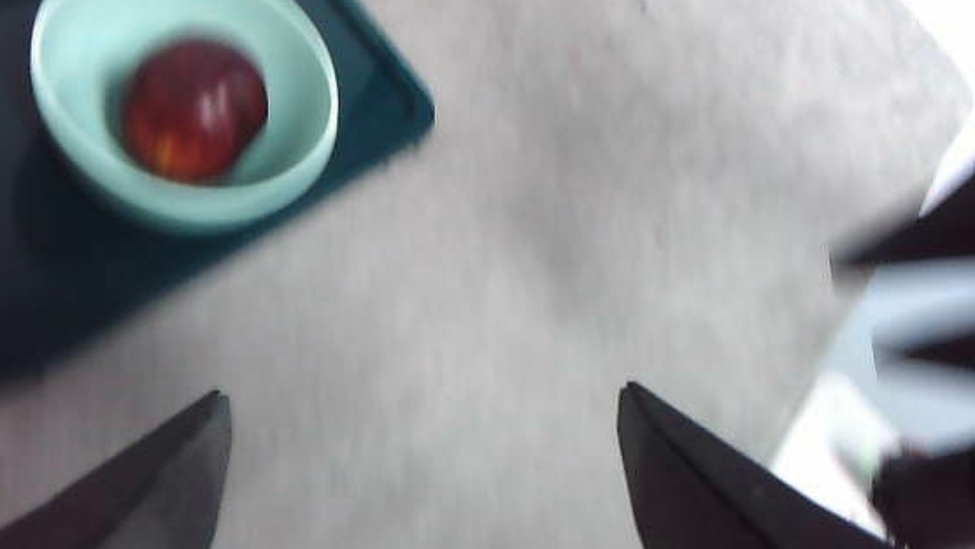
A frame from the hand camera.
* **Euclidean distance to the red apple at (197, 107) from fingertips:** 23.7 cm
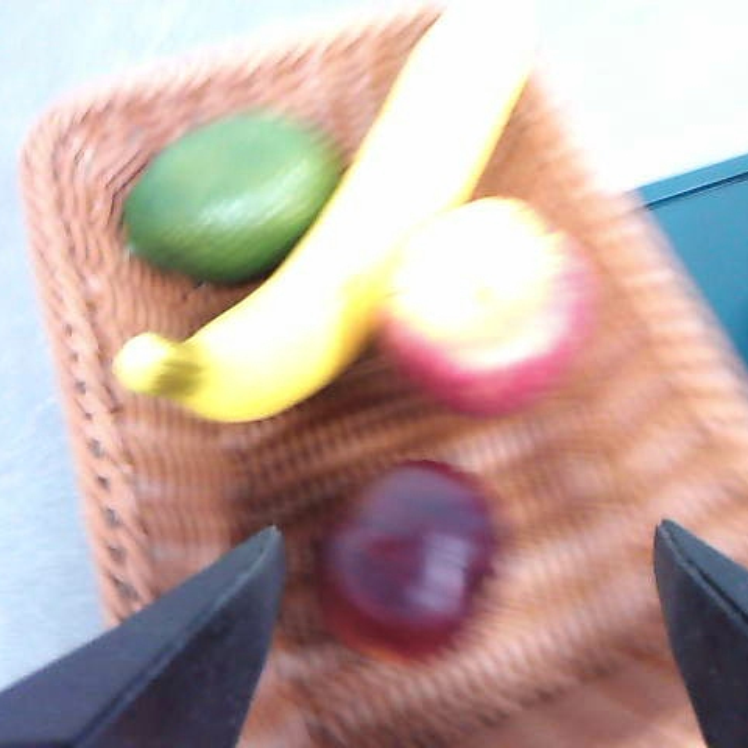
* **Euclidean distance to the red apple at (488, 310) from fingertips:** 10.7 cm
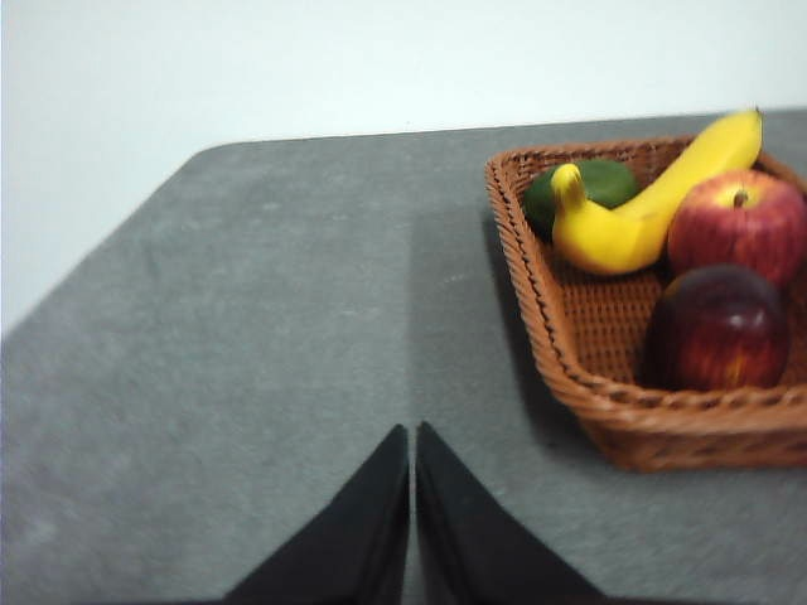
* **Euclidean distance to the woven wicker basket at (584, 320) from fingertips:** 23.7 cm
